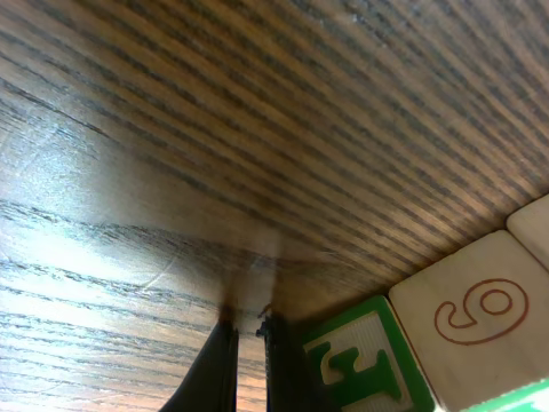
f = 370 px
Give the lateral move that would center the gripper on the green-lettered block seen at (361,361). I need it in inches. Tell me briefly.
From here, 1.0 in right.
